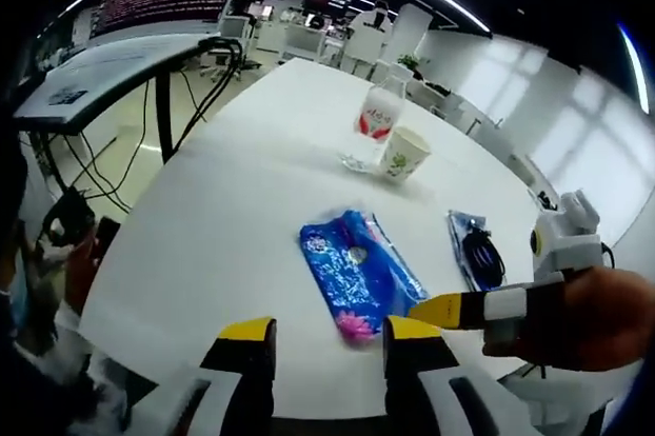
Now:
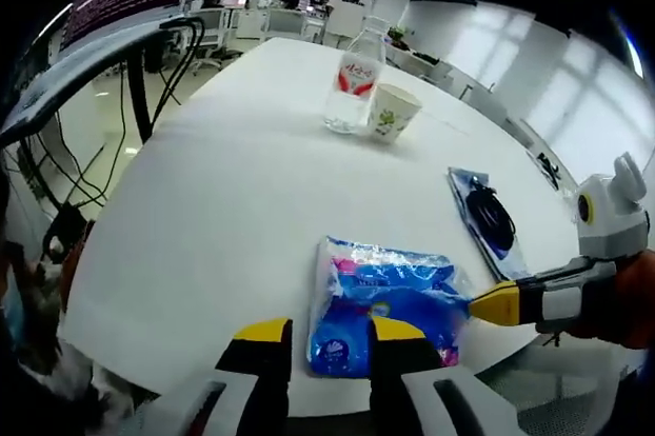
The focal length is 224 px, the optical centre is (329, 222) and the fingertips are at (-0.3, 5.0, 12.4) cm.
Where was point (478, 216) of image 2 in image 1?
[471, 258]
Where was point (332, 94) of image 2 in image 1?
[351, 134]
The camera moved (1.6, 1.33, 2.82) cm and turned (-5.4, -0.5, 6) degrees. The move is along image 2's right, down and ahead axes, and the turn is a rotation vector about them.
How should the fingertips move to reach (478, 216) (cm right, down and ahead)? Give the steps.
Match in image 1: (471, 258)
Lens distortion: too large to triangulate
Depth by eye ≈ 26.6 cm
Right of the camera ≈ 21.0 cm
Down from the camera ≈ -0.9 cm
From the fingertips = (right, down, depth) - fingertips = (21.0, -0.9, 26.6) - (-0.3, 5.0, 12.4) = (21.3, -5.9, 14.2) cm
Between the fingers? no
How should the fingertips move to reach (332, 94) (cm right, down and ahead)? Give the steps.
Match in image 1: (351, 134)
Lens distortion: too large to triangulate
Depth by eye ≈ 26.7 cm
Right of the camera ≈ 0.3 cm
Down from the camera ≈ -17.4 cm
From the fingertips = (right, down, depth) - fingertips = (0.3, -17.4, 26.7) - (-0.3, 5.0, 12.4) = (0.6, -22.4, 14.3) cm
Between the fingers? no
